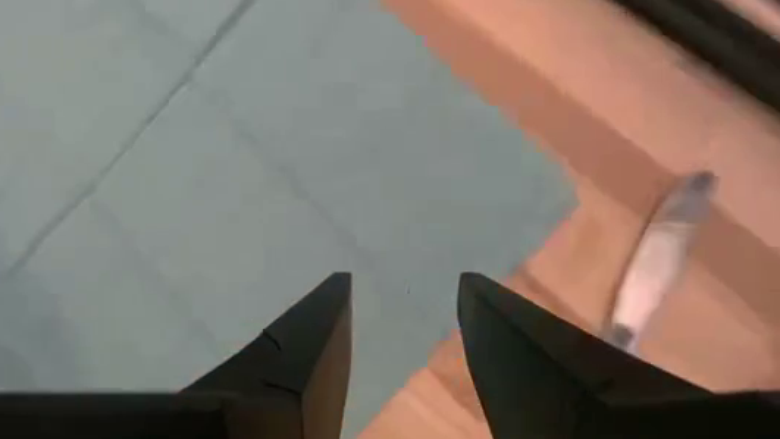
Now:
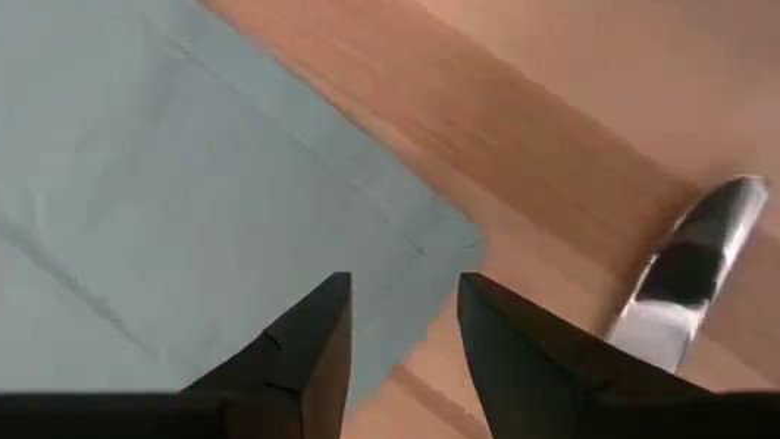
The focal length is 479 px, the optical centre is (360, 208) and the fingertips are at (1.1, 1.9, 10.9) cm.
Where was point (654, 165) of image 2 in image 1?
[653, 160]
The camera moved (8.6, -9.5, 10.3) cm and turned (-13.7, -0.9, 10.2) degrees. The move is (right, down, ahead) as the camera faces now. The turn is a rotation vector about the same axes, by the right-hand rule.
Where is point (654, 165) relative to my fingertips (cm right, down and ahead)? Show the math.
In image 1: (653, 160)
Lens distortion: small
With the camera's turn undone = (653, 160) rotated by (13.7, 0.9, -10.2) degrees = (659, -19)
Shift in y = -19 - 165 = -184 px
Pixels from centre = -19 - 208 = -227 px
Depth = (focal length · move down - pixels from centre · move ahead) / shift = (479 · (-9.5) - (-227) · 10.3) / (-184) = (-4550.5 - (-2338.1)) / (-184) = -2212.4 / (-184) = 12.0 cm
Right of the camera = (x - centre x) · depth / focal length = (654 - 360) · 12.0 / 479 = 7.4 cm
Down from the camera = (y - centre y) · depth / focal length = (165 - 208) · 12.0 / 479 = -1.1 cm
Offset = (right, down, depth) - fingertips = (7.4, -1.1, 12.0) - (1.1, 1.9, 10.9) = (6.3, -3.0, 1.1) cm
Between the fingers? no
